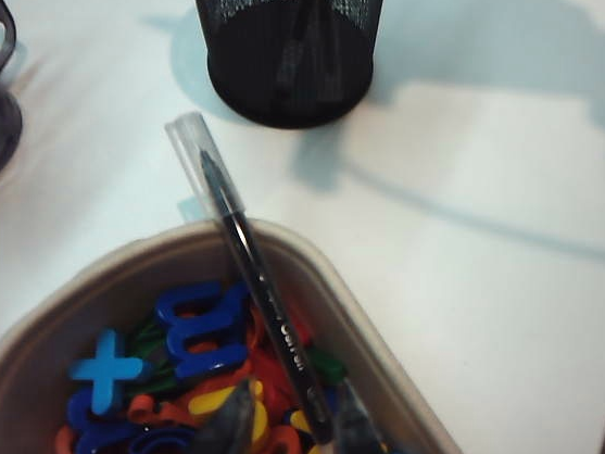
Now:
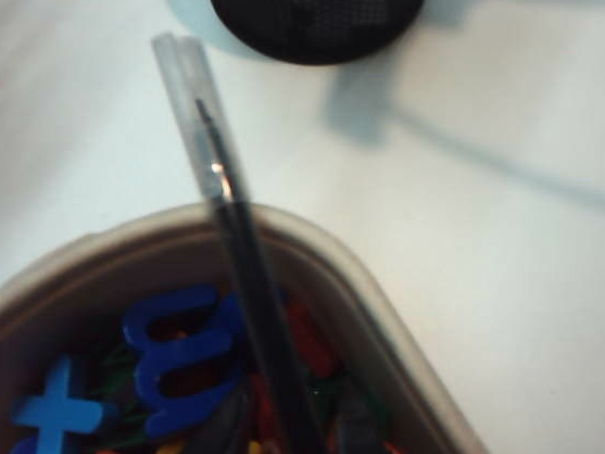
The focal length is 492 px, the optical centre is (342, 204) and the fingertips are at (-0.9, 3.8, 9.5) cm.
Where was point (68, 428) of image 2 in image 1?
[117, 377]
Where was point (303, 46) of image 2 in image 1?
[281, 114]
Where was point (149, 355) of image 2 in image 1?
[176, 327]
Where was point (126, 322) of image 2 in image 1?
[158, 304]
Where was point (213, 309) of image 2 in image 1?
[219, 297]
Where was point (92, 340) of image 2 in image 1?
[130, 320]
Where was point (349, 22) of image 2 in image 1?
[315, 99]
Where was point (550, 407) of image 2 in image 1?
[464, 374]
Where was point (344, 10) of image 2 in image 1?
[312, 91]
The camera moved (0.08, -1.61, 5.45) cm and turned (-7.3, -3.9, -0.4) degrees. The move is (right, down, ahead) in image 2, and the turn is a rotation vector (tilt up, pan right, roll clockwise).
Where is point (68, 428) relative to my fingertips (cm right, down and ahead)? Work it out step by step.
In image 1: (117, 377)
Lens distortion: small
With the camera's turn undone = (117, 377) rotated by (7.3, 3.9, 0.4) degrees = (162, 304)
Parallax in y = 304 - 428 = -124 px
Pixels from centre = 304 - 204 = 100 px
Depth = (focal length * move down - pixels from centre * move ahead) / parallax = (492 * (-1.61) - 100 * 5.45) / (-124) = (-792.12 - 545) / (-124) = -1337.12 / (-124) = 10.8 cm
Right of the camera = (x - centre x) * depth / focal length = (68 - 342) * 10.8 / 492 = -6.0 cm
Down from the camera = (y - centre y) * depth / focal length = (428 - 204) * 10.8 / 492 = 4.9 cm
From the fingertips = (right, down, depth) - fingertips = (-6.0, 4.9, 10.8) - (-0.9, 3.8, 9.5) = (-5.1, 1.1, 1.3) cm
If I closed now, would that point be between the fingertips? no
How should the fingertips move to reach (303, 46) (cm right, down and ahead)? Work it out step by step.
In image 1: (281, 114)
Lens distortion: small
With the camera's turn undone = (281, 114) rotated by (7.3, 3.9, 0.4) degrees = (314, 48)
Parallax in x = 314 - 303 = 11 px
Pixels from centre = 314 - 342 = -28 px
Depth = (focal length * move right - pixels from centre * move ahead) / parallax = (492 * 0.08 - (-28) * 5.45) / 11 = (39.36 - (-152.6)) / 11 = 191.96 / 11 = 17.5 cm
Right of the camera = (x - centre x) * depth / focal length = (303 - 342) * 17.5 / 492 = -1.4 cm
Down from the camera = (y - centre y) * depth / focal length = (46 - 204) * 17.5 / 492 = -5.6 cm
From the fingertips = (right, down, depth) - fingertips = (-1.4, -5.6, 17.5) - (-0.9, 3.8, 9.5) = (-0.5, -9.4, 8.0) cm
If I closed now, would that point be between the fingertips? no
